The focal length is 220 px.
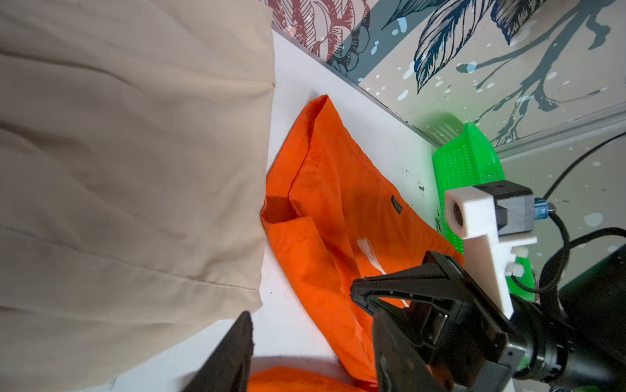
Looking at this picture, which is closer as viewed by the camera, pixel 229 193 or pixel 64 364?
pixel 64 364

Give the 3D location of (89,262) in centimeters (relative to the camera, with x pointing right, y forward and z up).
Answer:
(-11.9, 12.0, -3.3)

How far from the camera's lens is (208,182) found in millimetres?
186

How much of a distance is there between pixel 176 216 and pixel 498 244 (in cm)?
23.0

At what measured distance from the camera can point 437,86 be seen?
493 millimetres

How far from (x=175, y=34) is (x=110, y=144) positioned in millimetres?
93

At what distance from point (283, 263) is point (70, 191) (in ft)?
0.52

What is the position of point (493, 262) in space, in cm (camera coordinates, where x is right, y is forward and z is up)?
(12.8, 16.2, -4.4)

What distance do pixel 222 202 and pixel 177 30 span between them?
5.17 inches

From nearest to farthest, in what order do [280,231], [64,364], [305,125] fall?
[64,364]
[280,231]
[305,125]

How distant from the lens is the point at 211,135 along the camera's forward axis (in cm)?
19.2

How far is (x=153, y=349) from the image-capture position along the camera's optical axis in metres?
0.14

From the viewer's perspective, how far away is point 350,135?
34.8cm

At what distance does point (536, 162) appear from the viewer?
26.29 inches

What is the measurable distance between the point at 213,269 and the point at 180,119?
113 mm

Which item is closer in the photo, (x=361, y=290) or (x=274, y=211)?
(x=361, y=290)

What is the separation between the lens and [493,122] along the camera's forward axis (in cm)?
61.7

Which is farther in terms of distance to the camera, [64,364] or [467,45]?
[467,45]

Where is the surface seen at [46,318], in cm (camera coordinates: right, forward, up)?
(-13.5, 11.4, -5.7)

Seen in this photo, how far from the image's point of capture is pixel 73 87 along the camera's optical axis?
0.446ft

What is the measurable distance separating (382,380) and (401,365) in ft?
0.08

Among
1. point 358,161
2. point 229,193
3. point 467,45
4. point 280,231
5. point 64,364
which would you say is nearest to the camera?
point 64,364

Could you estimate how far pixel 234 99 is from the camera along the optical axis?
21.6cm
